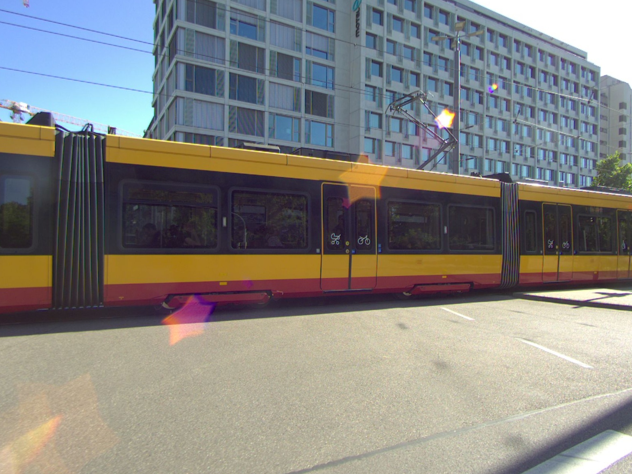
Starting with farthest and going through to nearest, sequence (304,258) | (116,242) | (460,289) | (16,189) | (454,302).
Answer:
(460,289) → (454,302) → (304,258) → (116,242) → (16,189)

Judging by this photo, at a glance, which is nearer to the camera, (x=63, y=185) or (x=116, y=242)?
(x=63, y=185)

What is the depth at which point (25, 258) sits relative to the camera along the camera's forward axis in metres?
6.47

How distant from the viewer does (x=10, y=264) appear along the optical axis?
638 centimetres

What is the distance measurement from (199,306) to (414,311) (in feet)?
14.8

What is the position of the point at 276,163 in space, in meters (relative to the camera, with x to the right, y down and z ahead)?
(-0.86, -1.52, 8.58)

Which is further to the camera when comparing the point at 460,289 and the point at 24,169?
the point at 460,289

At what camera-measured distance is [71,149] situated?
6690mm

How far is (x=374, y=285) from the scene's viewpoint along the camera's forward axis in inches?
384

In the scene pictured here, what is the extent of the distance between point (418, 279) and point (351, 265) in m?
2.08

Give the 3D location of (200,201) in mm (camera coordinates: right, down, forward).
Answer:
(-2754, -819, 9390)

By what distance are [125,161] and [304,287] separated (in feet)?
14.3

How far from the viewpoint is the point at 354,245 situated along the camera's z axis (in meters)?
9.59

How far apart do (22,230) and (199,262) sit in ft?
9.75

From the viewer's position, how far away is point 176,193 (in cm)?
756

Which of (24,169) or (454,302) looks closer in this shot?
(24,169)

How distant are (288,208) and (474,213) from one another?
18.9ft

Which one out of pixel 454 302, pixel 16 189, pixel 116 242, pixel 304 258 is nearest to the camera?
pixel 16 189

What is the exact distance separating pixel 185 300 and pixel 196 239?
208 centimetres

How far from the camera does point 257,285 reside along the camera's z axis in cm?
828

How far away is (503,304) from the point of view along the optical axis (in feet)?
32.1

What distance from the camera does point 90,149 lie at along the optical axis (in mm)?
6823

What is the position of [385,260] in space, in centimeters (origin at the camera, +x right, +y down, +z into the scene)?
(169, 56, 985)
